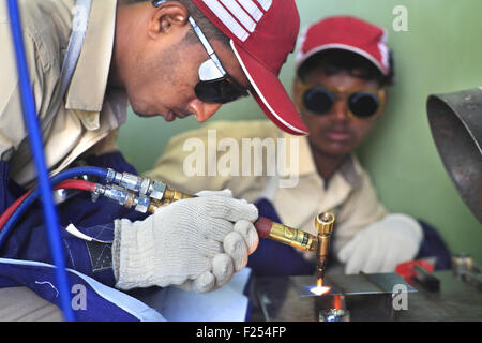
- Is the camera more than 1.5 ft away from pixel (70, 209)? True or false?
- True.
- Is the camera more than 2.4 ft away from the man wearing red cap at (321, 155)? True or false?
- True.
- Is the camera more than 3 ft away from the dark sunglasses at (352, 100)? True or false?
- True.
